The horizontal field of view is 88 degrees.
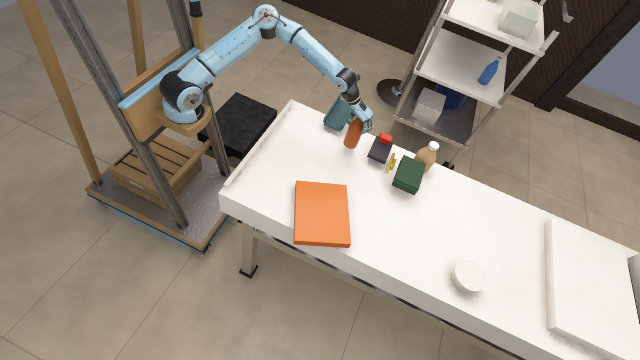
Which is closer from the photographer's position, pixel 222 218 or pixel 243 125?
pixel 222 218

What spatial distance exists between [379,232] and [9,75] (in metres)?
2.922

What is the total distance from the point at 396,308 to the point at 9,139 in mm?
2660

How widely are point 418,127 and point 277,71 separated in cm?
140.4

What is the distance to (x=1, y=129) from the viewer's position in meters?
2.181

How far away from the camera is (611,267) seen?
143.0cm

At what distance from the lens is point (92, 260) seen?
181.4 centimetres

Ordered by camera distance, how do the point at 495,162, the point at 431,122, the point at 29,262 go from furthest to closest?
the point at 495,162 → the point at 431,122 → the point at 29,262

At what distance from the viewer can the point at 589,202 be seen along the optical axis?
2814 mm

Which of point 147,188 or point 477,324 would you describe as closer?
point 477,324

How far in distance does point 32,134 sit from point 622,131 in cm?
523.0

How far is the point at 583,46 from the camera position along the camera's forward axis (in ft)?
9.882

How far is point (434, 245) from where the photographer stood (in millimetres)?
1388

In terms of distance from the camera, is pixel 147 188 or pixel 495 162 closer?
pixel 147 188

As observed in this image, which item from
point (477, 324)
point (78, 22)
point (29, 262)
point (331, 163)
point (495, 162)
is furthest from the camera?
point (495, 162)

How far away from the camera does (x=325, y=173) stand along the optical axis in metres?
1.504

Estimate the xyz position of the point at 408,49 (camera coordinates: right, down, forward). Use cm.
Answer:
(96.9, -142.9, 365.5)

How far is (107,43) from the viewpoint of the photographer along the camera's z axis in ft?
9.378

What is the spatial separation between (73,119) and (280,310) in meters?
1.353

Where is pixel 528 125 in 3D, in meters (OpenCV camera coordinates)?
(2.061, -0.539, 3.300)

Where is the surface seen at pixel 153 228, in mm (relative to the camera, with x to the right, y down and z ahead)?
(-935, 272, 1875)

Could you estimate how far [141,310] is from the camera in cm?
171.7

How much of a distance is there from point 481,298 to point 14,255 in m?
2.280
